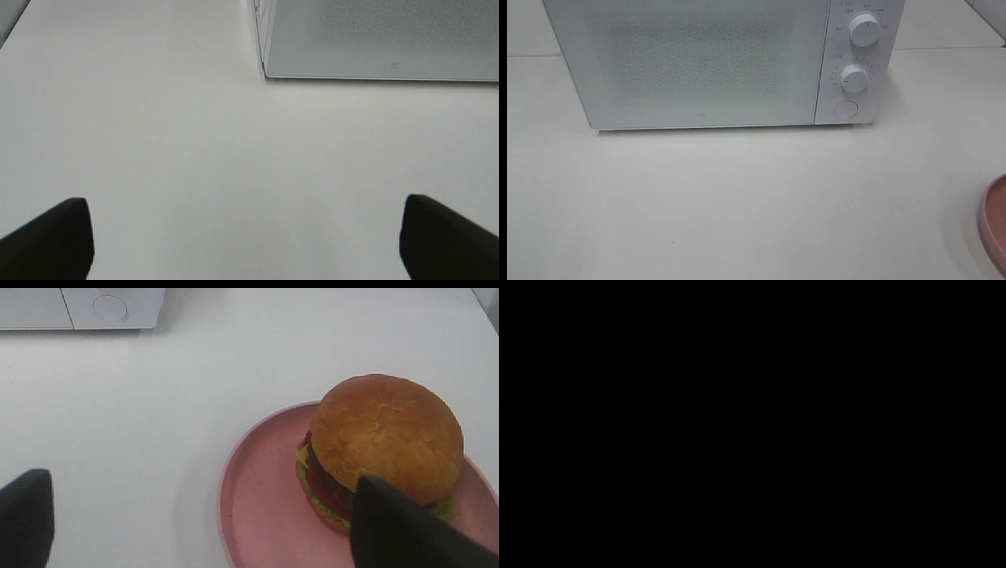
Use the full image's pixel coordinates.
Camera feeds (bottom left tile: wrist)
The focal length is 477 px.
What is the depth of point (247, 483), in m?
0.390
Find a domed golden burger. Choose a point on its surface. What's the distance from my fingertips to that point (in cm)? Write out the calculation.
Where the fingertips would meet: pixel (208, 505), depth ≈ 12.0 cm
Domed golden burger: pixel (384, 438), depth ≈ 29.9 cm
Ahead = object depth - fingertip depth = 29.9 - 12.0 = 17.9 cm
Right of the fingertips ≈ 11.0 cm
Down from the fingertips ≈ 0.4 cm
Total distance = √(ahead² + right² + down²) = √(17.9² + 11.0² + 0.4²) = 21.0 cm
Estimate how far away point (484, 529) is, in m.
0.350
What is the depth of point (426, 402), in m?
0.315
